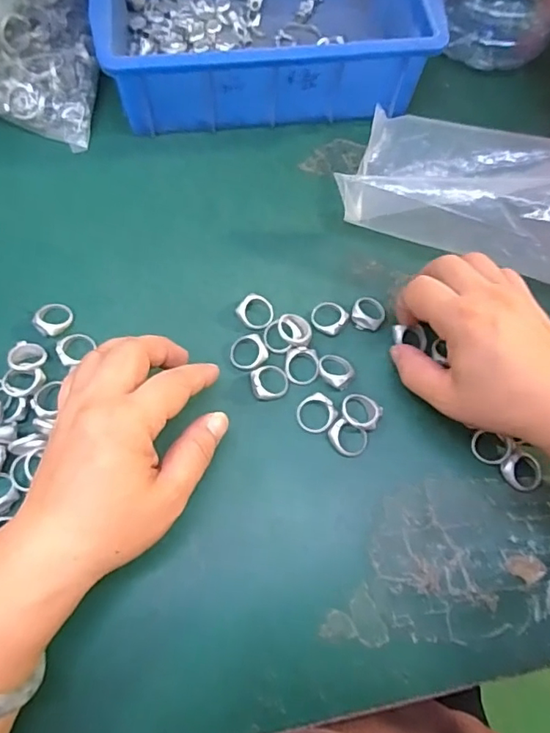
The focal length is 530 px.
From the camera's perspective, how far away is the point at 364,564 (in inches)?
12.04

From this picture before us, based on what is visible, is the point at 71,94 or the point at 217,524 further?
the point at 71,94

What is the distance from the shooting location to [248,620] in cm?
29.2

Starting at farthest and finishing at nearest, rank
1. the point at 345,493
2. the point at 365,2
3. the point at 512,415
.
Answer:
the point at 365,2 > the point at 345,493 > the point at 512,415

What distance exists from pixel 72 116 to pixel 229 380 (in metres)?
0.239

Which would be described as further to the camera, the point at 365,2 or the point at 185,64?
the point at 365,2

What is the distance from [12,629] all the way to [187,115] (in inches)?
13.49

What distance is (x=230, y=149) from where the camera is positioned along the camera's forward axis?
40.5 centimetres

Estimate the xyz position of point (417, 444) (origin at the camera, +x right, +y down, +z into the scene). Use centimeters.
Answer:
(8.8, 4.8, 33.1)

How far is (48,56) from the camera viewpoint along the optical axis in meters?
0.387

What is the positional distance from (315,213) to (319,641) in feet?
0.915

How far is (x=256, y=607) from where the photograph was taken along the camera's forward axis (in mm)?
294

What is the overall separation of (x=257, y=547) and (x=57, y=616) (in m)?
0.110

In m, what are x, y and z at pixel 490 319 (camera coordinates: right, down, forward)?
(0.114, -0.025, 0.283)

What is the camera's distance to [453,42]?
0.449 m

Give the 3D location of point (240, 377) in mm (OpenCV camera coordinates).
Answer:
(-22, 7, 338)

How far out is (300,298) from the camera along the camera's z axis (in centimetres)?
36.2

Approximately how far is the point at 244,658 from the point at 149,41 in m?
0.449

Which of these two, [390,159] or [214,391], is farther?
[390,159]

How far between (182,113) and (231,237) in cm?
10.3

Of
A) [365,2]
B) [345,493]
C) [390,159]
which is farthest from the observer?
[365,2]

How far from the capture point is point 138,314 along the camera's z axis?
34.9 centimetres

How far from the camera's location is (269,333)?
1.144 feet
